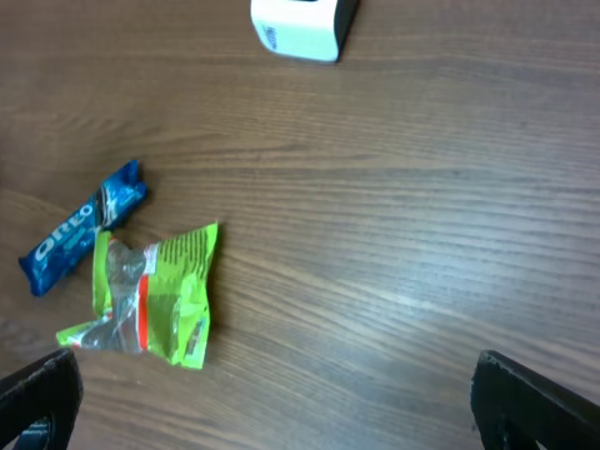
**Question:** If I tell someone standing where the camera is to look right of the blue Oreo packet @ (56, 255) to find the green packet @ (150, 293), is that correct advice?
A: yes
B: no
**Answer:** A

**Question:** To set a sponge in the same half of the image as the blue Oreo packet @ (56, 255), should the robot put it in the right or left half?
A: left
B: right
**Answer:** A

